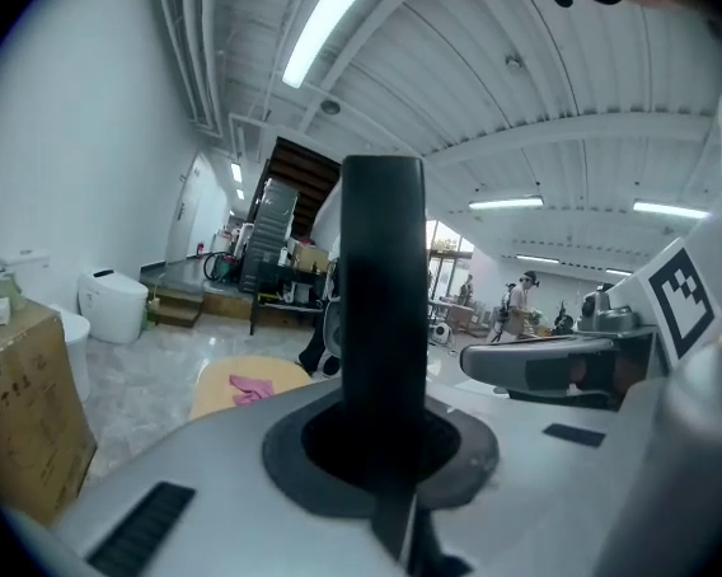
Where along the depth axis is the spot at <301, 248>, counting from the camera? In meters, please. The range from the camera to the spot at <301, 248> is 2.56 meters.
What is the distance between the camera and the spot at <215, 337>? In meters, please. The distance from the camera to the spot at <215, 337> is 1.67 meters.
nearer the camera? the spot at <520, 167> or the spot at <270, 117> Of the two, the spot at <520, 167> and the spot at <270, 117>, the one nearest the camera is the spot at <520, 167>.
Kindly provide the distance between the spot at <520, 167> and the spot at <287, 211>. In meters, please. Taking depth into account, the spot at <520, 167> and the spot at <287, 211> are 3.20 meters apart.
I want the one farther from the camera, the spot at <437, 160> or the spot at <287, 211>. Looking at the spot at <437, 160> and the spot at <287, 211>, the one further back is the spot at <287, 211>.
Checking: how far is the spot at <437, 160> from the spot at <301, 248>? In meters, please. distance from the spot at <437, 160> to the spot at <301, 248> is roughly 2.19 meters
How much distance separates the camera from the spot at <231, 127>? In meters, please. The distance between the lens and the spot at <231, 127> is 1.87 meters.
